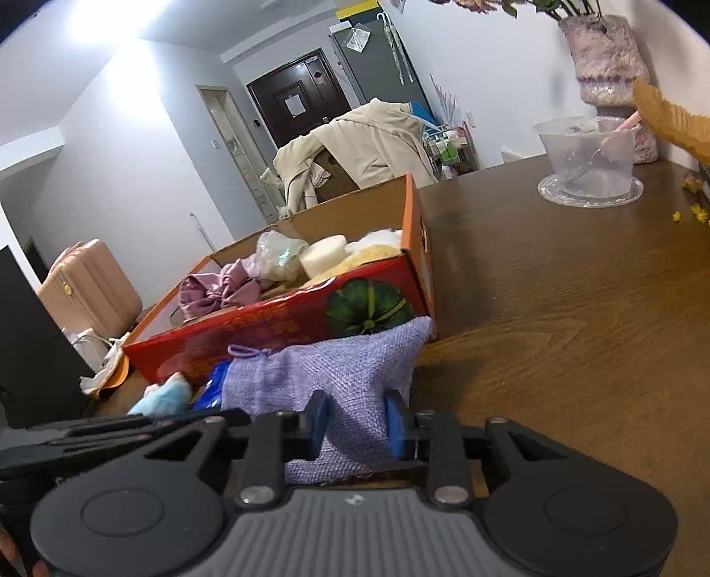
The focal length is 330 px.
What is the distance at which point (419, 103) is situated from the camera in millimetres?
2361

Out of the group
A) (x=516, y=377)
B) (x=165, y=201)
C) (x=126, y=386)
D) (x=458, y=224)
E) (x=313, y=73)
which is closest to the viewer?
(x=516, y=377)

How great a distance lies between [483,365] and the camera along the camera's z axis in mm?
188

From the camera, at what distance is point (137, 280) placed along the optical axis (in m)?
2.923

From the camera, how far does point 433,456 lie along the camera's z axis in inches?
2.92

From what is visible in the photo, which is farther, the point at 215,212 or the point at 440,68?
the point at 215,212

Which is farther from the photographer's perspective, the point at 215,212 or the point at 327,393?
the point at 215,212

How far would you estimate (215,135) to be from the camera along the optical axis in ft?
9.008

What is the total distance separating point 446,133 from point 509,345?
6.097 feet

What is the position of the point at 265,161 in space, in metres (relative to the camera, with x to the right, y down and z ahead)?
(-1.173, -2.030, 3.755)

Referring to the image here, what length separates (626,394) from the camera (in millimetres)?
126

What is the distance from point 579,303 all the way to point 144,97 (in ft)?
10.556

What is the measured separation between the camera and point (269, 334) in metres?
0.236

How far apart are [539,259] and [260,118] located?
480.7 cm

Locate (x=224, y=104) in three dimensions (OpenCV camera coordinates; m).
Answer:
(-1.644, -2.669, 3.209)

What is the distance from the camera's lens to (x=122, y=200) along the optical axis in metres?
2.425

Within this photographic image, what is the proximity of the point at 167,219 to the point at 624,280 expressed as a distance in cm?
318.7

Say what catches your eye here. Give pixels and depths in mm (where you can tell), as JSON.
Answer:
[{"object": "wooden table", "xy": [577, 310], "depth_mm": 186}, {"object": "clear plastic bowl", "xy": [585, 155]}, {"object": "pouch", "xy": [337, 377], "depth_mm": 151}, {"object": "pink suitcase", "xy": [89, 289], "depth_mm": 519}]
